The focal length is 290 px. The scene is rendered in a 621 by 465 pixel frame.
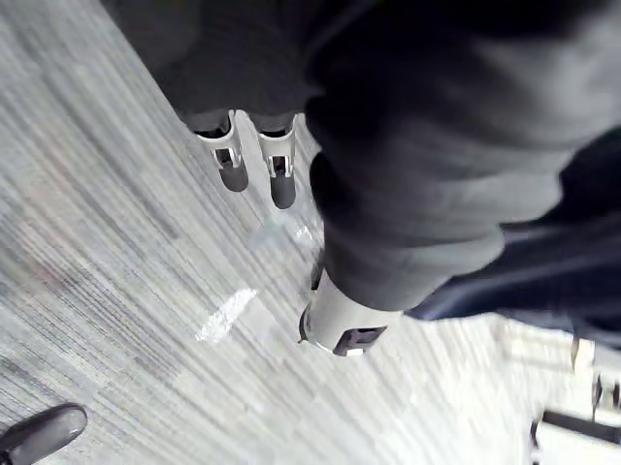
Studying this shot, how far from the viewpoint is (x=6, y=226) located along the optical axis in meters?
0.428

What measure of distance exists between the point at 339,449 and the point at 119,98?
0.998 meters

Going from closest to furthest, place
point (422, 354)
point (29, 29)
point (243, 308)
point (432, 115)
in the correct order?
point (432, 115) < point (29, 29) < point (243, 308) < point (422, 354)

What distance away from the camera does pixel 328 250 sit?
0.113 m

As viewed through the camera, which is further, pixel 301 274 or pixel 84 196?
pixel 301 274

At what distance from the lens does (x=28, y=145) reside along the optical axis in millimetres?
437

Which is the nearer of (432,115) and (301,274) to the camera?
(432,115)

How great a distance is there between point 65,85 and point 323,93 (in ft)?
1.937

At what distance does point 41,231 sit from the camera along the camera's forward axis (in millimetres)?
453

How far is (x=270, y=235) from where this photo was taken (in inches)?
27.16

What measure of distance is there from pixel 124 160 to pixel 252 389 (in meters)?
0.546

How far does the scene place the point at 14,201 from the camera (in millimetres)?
431

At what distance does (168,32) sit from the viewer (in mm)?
95

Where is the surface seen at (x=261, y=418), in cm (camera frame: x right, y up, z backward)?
(-13.6, -42.1, -69.9)

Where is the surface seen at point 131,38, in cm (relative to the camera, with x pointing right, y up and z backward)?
(-6.4, 6.9, -10.0)

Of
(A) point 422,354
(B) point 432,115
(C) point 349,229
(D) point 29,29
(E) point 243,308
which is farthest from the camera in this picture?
(A) point 422,354

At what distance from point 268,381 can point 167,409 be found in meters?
0.220

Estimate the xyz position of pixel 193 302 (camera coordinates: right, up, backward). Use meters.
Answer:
(-0.252, -0.123, -0.591)

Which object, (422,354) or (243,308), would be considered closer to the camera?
(243,308)

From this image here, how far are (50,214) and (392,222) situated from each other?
0.579 metres

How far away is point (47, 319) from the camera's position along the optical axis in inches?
18.17

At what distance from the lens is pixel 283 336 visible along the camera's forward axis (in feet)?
2.383

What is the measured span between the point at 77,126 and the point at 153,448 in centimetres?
58.7
